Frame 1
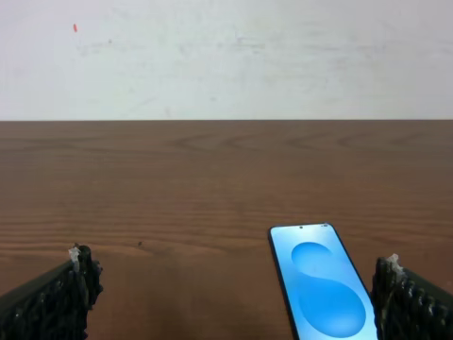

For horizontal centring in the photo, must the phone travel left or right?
Left
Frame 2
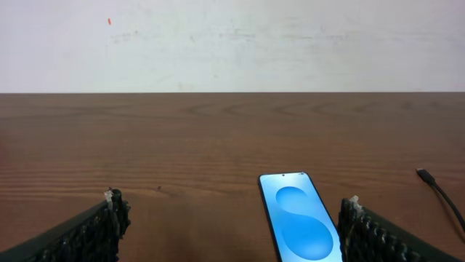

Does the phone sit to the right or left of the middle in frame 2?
Right
